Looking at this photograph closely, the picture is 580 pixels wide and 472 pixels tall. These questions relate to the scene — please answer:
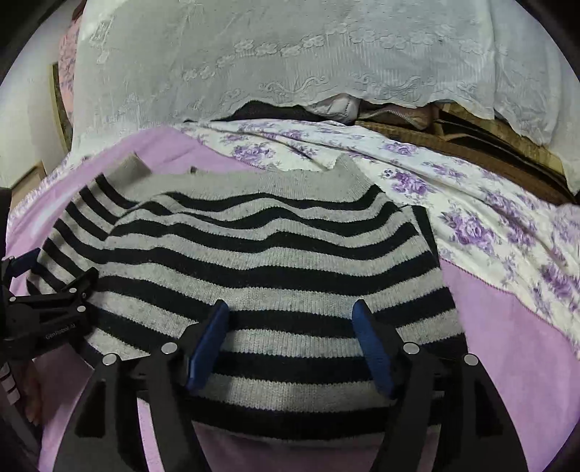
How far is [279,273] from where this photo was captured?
132 millimetres

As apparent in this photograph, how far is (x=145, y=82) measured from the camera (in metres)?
0.447

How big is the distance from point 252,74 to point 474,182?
0.516 metres

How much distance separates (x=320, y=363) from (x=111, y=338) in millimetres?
123

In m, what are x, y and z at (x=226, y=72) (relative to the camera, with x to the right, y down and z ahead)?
(-0.167, -0.445, 0.424)

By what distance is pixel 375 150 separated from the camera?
0.257 m

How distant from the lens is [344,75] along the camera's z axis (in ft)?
1.181

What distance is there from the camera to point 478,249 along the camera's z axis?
15.3cm

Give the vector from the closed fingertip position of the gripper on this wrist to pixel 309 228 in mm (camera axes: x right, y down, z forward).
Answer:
(12, -50, 35)

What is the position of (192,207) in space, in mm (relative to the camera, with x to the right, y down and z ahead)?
(-95, -38, 196)

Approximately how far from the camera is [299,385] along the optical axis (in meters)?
0.087

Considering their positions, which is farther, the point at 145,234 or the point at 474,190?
the point at 474,190

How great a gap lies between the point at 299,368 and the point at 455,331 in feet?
0.282

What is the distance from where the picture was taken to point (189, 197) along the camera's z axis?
0.206 metres

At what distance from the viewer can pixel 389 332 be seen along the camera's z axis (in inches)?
3.29

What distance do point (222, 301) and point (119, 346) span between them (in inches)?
2.89

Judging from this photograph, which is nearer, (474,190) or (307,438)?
(307,438)

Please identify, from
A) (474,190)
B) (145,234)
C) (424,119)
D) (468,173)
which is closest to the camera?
(145,234)

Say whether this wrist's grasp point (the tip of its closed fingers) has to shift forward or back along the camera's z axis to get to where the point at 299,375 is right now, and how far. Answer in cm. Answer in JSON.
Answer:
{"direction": "back", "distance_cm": 4.0}

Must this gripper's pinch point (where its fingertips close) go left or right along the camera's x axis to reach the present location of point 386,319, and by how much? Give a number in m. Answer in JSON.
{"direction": "right", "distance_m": 0.050}

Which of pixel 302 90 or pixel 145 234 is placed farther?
pixel 302 90

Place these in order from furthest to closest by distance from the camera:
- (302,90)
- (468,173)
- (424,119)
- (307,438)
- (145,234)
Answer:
1. (302,90)
2. (424,119)
3. (468,173)
4. (145,234)
5. (307,438)

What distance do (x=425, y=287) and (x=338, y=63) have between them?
47.0 centimetres

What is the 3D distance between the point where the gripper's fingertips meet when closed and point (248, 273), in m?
0.034

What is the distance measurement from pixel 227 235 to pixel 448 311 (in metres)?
0.157

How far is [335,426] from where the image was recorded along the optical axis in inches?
2.93

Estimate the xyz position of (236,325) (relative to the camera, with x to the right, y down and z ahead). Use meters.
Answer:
(-0.028, 0.041, 0.108)
